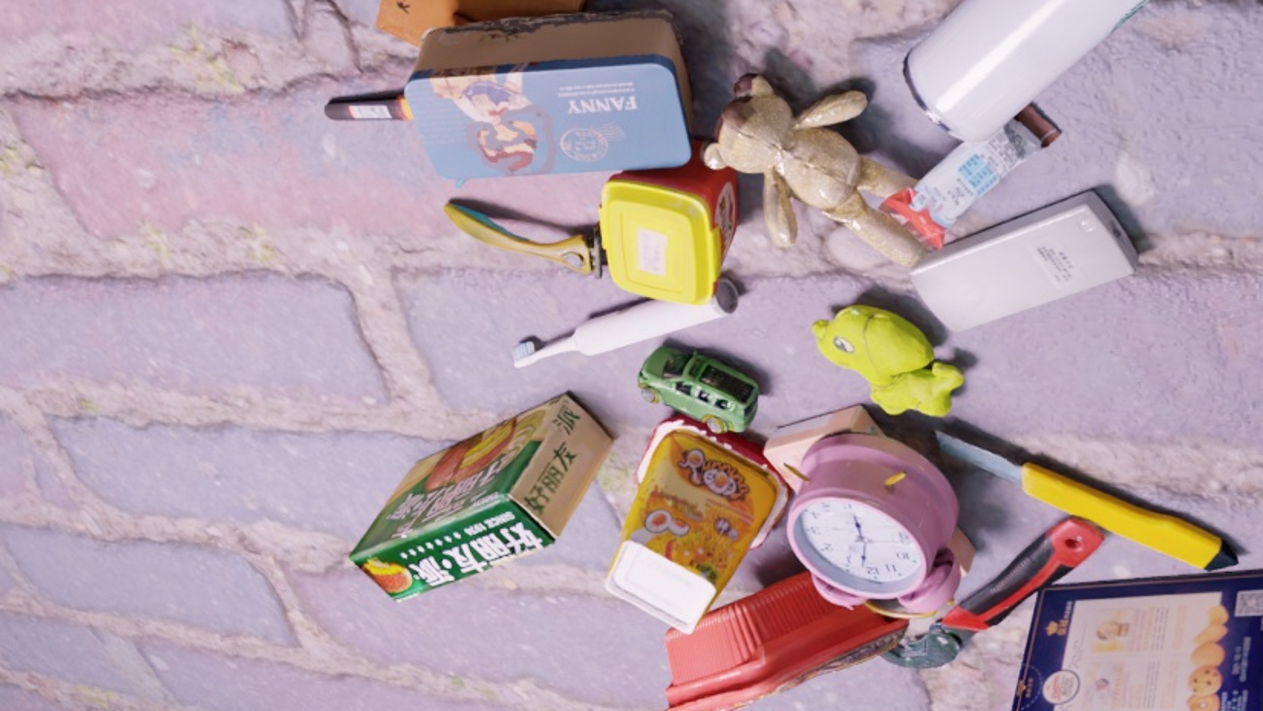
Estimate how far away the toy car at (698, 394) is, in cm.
102.5
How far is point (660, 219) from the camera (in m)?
0.867
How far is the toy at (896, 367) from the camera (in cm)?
94.2
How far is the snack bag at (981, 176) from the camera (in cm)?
81.5
